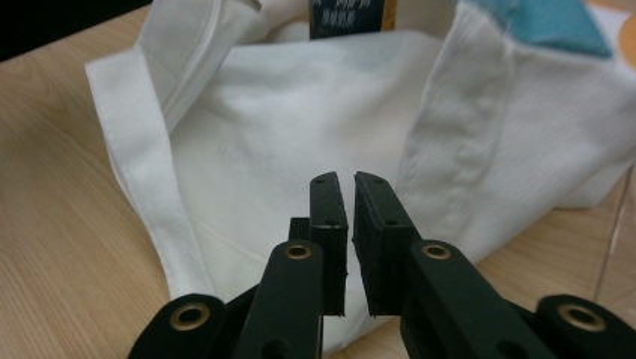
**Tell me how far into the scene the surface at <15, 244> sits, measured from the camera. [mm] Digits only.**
161

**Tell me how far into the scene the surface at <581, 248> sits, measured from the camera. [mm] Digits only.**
139

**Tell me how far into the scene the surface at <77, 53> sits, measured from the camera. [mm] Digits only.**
285

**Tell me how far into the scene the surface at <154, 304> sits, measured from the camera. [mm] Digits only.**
135

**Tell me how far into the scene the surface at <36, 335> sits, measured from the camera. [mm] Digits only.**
132

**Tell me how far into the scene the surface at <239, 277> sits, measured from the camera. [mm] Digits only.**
128

